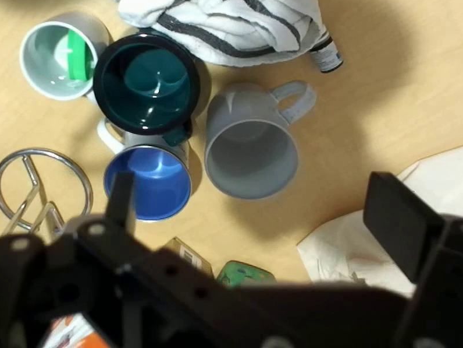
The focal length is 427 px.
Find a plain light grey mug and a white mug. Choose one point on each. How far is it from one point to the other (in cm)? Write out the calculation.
Plain light grey mug: at (251, 153), depth ≈ 48.8 cm
White mug: at (47, 60), depth ≈ 45.8 cm
Gap in the image plane ≈ 24.6 cm
Depth gap = 48.8 - 45.8 = 3.0 cm
Distance = √(gap in the image plane² + depth gap²) = √(24.6² + 3.0²) = 24.8 cm
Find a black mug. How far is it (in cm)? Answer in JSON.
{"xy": [146, 82], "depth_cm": 47.9}
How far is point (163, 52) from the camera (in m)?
0.467
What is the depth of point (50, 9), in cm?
47.5
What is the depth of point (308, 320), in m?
0.086
